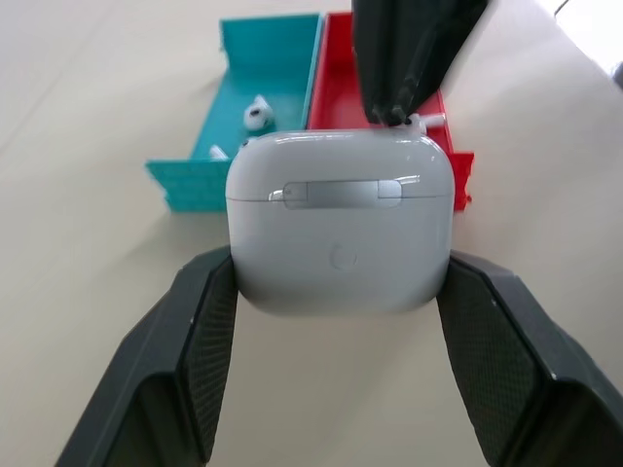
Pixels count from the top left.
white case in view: yes
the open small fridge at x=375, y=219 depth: can't see any open small fridge
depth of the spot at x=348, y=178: 3.3 in
